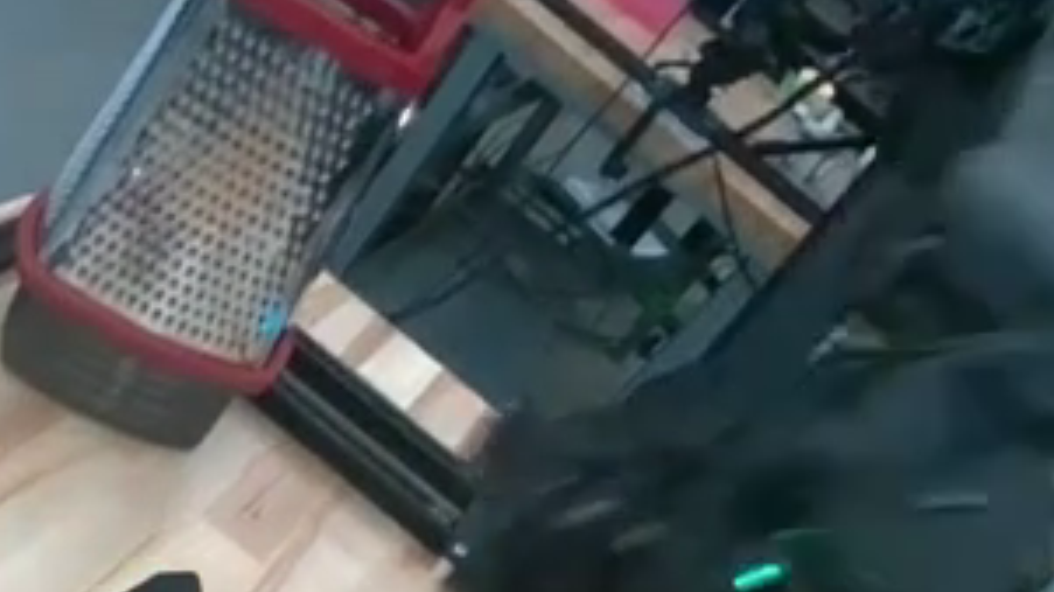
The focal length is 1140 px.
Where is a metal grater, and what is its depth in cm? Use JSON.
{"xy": [208, 173], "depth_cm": 53.8}
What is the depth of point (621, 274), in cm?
313.9
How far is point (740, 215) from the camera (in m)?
1.804
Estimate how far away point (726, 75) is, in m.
2.048
